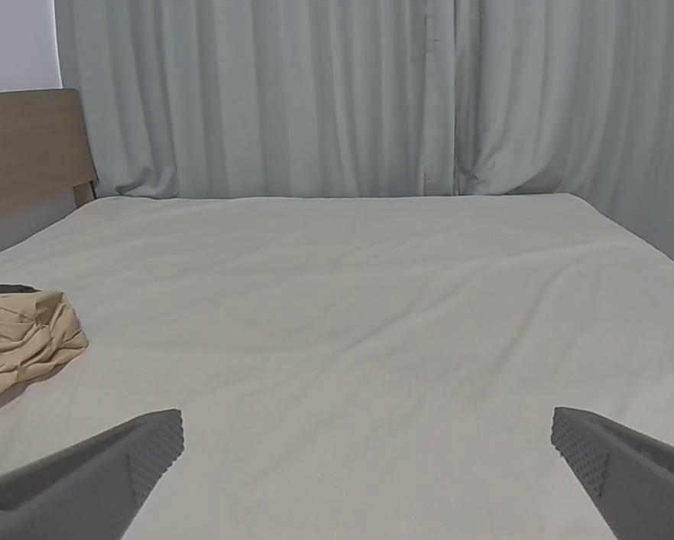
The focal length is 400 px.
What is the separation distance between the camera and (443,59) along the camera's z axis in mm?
1187

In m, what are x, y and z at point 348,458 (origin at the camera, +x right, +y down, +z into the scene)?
(0.011, 0.209, 0.425)

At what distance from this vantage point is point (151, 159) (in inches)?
58.87

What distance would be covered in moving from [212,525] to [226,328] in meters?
0.365

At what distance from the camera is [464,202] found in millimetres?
1308

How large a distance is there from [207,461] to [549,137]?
1400mm

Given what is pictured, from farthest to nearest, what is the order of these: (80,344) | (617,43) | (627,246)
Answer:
(617,43) → (627,246) → (80,344)

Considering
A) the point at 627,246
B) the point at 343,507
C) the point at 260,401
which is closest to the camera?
the point at 343,507

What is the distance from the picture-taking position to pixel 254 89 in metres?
1.358

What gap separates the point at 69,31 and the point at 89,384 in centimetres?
149.0

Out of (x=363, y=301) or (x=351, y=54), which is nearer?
(x=363, y=301)

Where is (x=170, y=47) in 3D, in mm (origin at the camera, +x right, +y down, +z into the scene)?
(-640, -808, 1279)

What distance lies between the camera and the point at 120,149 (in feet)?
4.741

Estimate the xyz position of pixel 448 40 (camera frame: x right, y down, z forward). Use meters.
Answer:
(0.370, -0.759, 1.154)

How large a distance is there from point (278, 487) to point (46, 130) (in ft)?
4.968

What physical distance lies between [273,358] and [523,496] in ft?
1.263

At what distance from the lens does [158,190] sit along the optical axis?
1548 mm

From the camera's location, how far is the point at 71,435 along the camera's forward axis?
45.6 centimetres

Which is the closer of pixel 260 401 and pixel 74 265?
pixel 260 401

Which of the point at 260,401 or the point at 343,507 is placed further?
the point at 260,401

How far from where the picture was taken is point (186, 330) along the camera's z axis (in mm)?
678

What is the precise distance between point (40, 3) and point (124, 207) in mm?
923

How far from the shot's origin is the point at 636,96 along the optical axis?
1.141 metres
